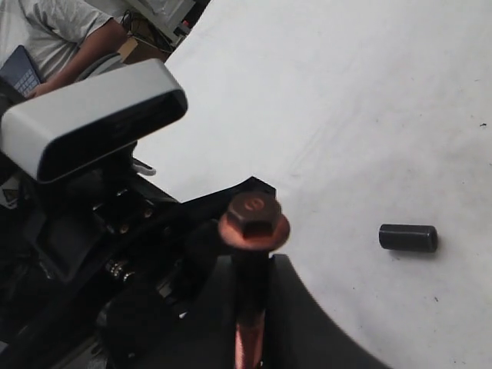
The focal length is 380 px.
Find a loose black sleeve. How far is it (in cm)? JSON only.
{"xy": [407, 236], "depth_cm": 25.0}
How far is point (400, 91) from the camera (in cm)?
32.2
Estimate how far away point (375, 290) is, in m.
0.263
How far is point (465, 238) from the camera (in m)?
0.243
